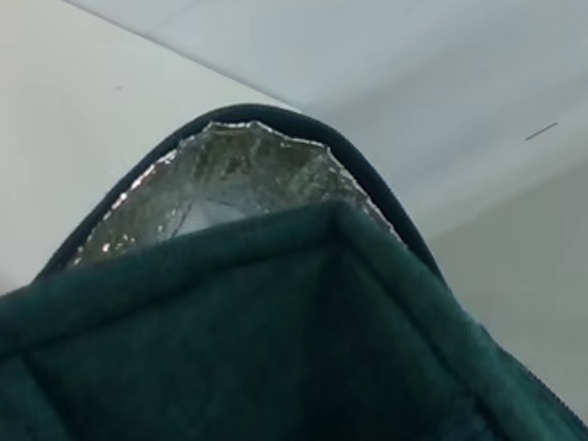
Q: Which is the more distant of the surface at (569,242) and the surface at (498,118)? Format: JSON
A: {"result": "surface at (569,242)"}
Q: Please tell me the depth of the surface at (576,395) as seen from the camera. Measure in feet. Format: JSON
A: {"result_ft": 5.4}
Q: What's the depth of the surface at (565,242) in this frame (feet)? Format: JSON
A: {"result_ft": 5.3}
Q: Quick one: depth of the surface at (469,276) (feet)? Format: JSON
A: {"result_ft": 5.4}
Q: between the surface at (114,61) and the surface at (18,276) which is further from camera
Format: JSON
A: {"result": "surface at (114,61)"}
